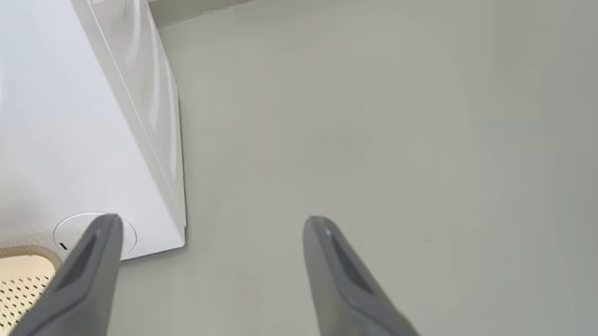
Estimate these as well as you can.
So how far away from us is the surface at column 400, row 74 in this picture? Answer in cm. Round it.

90cm

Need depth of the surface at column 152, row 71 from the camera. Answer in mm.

692mm

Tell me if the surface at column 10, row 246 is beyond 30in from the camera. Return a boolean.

false

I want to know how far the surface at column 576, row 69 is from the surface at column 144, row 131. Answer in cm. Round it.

70cm

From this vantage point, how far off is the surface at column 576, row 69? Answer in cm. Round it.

85cm

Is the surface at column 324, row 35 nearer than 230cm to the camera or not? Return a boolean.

true

